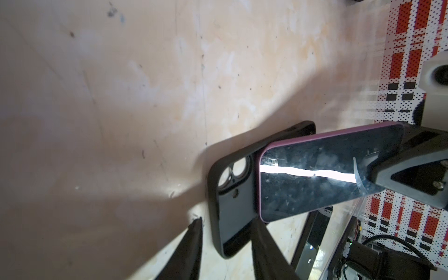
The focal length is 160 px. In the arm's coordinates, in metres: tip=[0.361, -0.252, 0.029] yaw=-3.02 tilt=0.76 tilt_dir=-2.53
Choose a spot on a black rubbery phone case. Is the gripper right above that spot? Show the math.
Black rubbery phone case: pixel (233, 201)
Spot straight below the gripper: (210, 216)
Offset right in the image ≈ 0.021 m
Offset up in the image ≈ 0.002 m
Image right, in the arm's axes = (cos(yaw), sin(yaw)) = (cos(-3.02), sin(-3.02)) = (-0.993, -0.121)
Image up, in the arm's axes = (-sin(yaw), cos(yaw)) = (0.121, -0.993)
Move = offset right * image right + offset up * image up = 0.021 * (-0.993, -0.121) + 0.002 * (0.121, -0.993) = (-0.021, -0.005) m
New position = tip + move = (0.361, -0.252) + (-0.021, -0.005) = (0.340, -0.257) m
Length of the move = sqrt((-0.021)^2 + (-0.005)^2) = 0.022 m
Lined up (within 0.02 m)? 0.022 >= 0.02, so no
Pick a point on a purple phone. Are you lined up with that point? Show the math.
Purple phone: pixel (327, 174)
Spot straight below the gripper: (210, 216)
Offset right in the image ≈ 0.103 m
Offset up in the image ≈ 0.014 m
Image right, in the arm's axes = (cos(yaw), sin(yaw)) = (cos(-3.02), sin(-3.02)) = (-0.993, -0.121)
Image up, in the arm's axes = (-sin(yaw), cos(yaw)) = (0.121, -0.993)
Move = offset right * image right + offset up * image up = 0.103 * (-0.993, -0.121) + 0.014 * (0.121, -0.993) = (-0.101, -0.026) m
New position = tip + move = (0.361, -0.252) + (-0.101, -0.026) = (0.260, -0.278) m
Length of the move = sqrt((-0.101)^2 + (-0.026)^2) = 0.104 m
Lined up (within 0.02 m)? 0.104 >= 0.02, so no
